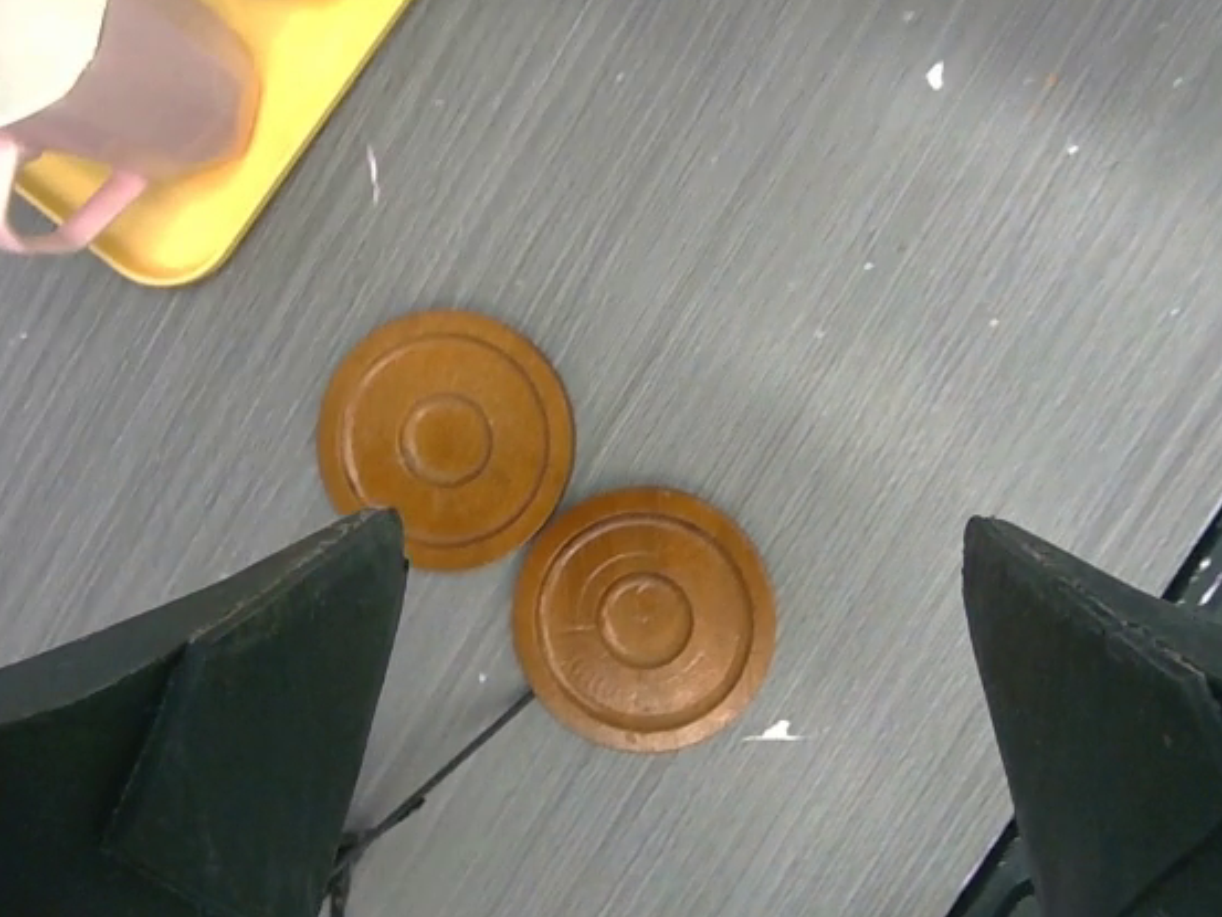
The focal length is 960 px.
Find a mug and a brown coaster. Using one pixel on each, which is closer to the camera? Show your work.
Mug: at (49, 43), depth ≈ 30.6 cm
Brown coaster: at (639, 595), depth ≈ 39.8 cm
Compare the depths: 30.6 < 39.8
Answer: mug
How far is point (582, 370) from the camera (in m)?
0.41
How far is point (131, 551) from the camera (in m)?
0.42
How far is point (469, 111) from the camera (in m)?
0.41
